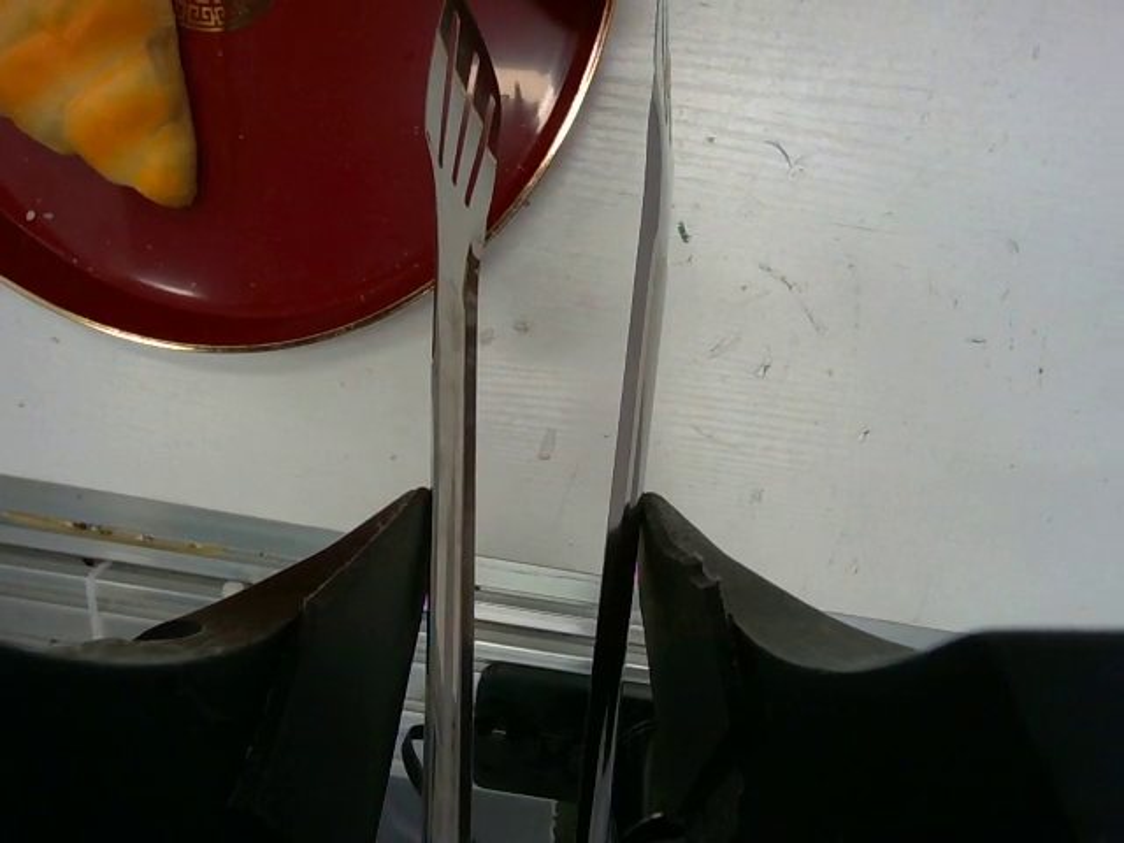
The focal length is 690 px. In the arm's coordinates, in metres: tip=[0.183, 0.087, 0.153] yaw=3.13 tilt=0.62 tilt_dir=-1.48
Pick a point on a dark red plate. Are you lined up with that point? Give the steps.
Dark red plate: at (302, 241)
Going straight down, the gripper lands at: (575, 380)
Error right in the image ≈ -0.110 m
Error up in the image ≈ 0.056 m
Image right, in the arm's axes = (cos(yaw), sin(yaw)) = (cos(3.13), sin(3.13)) = (-1.000, 0.012)
Image up, in the arm's axes = (-sin(yaw), cos(yaw)) = (-0.012, -1.000)
Move = error right * image right + error up * image up = -0.110 * (-1.000, 0.012) + 0.056 * (-0.012, -1.000) = (0.109, -0.057) m
New position = tip + move = (0.183, 0.087) + (0.109, -0.057) = (0.292, 0.030) m
Distance to move = sqrt(0.109^2 + (-0.057)^2) = 0.123 m
Lined up (within 0.02 m)? 0.123 >= 0.02, so no
